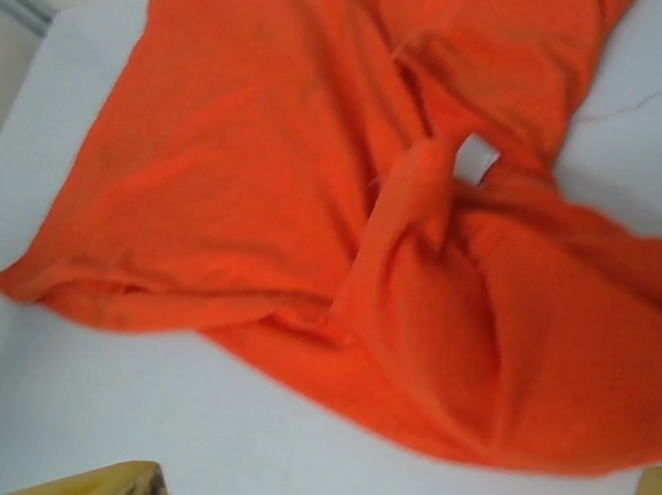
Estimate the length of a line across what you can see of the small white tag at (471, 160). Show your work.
Physical size: about 2.0 cm
Edges: (460, 177), (485, 143)
Apparent size = sqrt((485 - 460)^2 + (177 - 143)^2) = 42 px
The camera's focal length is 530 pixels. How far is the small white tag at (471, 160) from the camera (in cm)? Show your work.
Depth = focal length * physical size / apparent size = 530 * 2.0 / 42 = 25.2 cm
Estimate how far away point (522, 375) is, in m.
0.19
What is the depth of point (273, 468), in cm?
27.8
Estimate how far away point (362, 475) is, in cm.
25.3
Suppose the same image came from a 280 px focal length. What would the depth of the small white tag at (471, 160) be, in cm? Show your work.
Depth = focal length * physical size / apparent size = 280 * 2.0 / 42 = 13.3 cm
